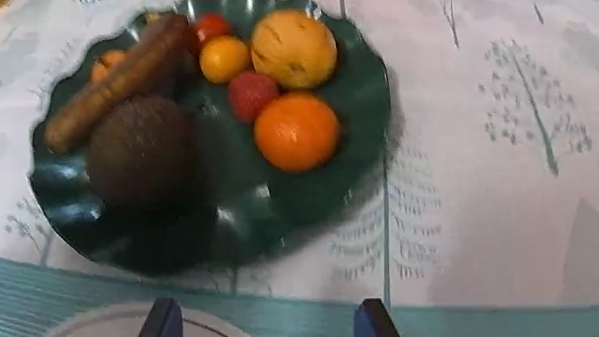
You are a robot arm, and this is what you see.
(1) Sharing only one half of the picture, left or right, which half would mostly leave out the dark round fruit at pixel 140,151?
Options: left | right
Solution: right
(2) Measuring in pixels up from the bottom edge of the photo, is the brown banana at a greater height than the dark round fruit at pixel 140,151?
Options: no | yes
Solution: yes
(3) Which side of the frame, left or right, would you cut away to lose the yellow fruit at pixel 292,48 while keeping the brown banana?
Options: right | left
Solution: right
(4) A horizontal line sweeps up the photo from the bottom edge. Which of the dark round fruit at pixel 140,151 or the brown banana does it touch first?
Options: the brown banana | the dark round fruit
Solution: the dark round fruit
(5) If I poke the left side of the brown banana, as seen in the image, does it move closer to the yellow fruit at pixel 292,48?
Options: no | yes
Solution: yes
